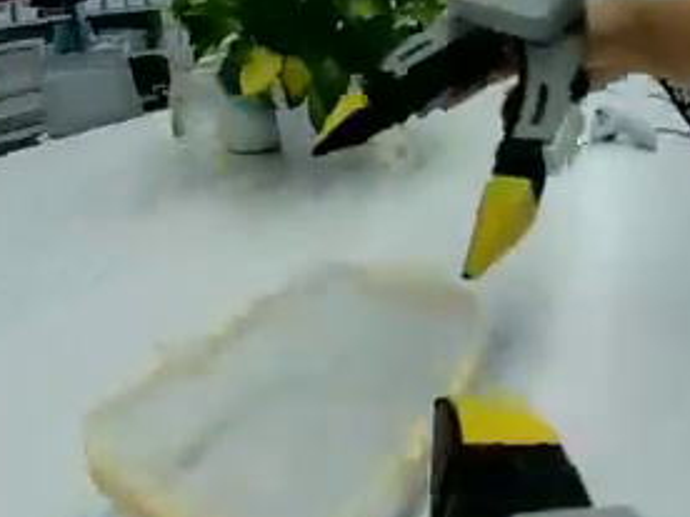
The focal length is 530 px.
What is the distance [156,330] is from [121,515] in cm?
17.4

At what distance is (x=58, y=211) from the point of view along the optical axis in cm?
59.5

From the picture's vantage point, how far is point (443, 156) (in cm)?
79.2

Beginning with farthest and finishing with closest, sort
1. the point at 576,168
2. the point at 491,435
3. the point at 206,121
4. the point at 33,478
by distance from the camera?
the point at 206,121 > the point at 576,168 > the point at 33,478 > the point at 491,435

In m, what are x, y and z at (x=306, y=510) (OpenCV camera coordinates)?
(-0.009, 0.119, 0.231)

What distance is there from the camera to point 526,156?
25.4 centimetres

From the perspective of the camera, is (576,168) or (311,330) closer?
(311,330)

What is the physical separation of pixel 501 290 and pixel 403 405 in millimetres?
160

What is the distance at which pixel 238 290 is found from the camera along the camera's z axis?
0.427m

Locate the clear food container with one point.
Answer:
(293, 423)

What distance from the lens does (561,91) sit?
26.1cm

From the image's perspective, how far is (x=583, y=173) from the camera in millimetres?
690

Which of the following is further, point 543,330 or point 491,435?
point 543,330

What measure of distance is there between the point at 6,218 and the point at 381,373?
51.6cm

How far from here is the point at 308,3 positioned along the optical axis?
568 mm

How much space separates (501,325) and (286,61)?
397mm

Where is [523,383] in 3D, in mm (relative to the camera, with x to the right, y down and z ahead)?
(117, 80, 316)

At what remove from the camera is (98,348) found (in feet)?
1.105

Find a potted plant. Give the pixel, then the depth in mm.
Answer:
[293, 23], 573 mm
